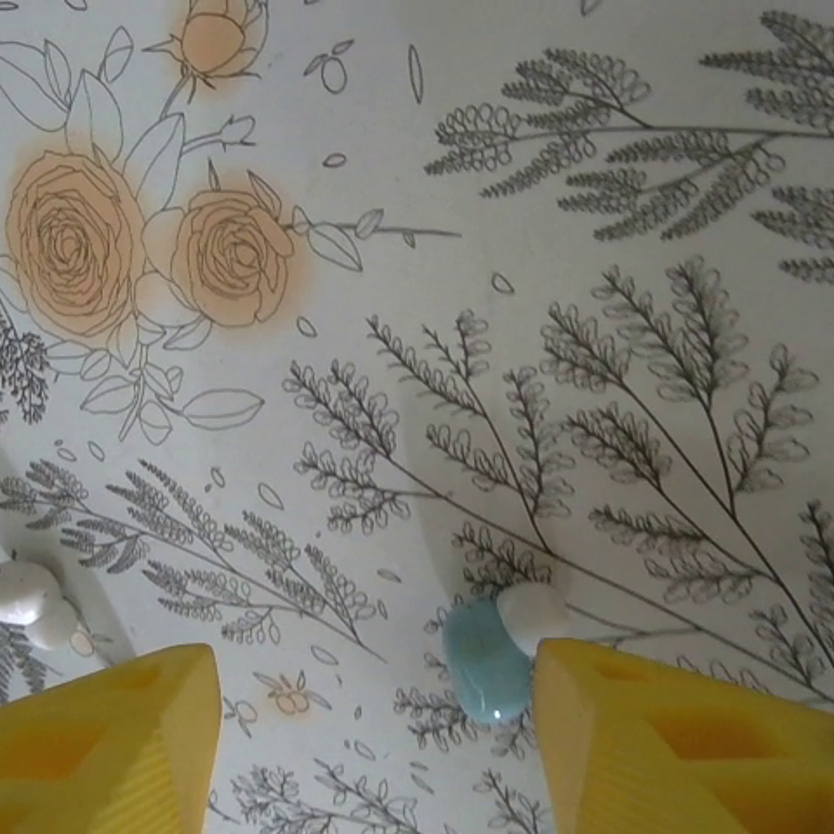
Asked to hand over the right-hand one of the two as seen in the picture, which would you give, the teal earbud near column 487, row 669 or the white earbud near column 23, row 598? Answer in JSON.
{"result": "the teal earbud"}
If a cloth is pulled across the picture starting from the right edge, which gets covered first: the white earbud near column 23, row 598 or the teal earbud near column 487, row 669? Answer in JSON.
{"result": "the teal earbud"}
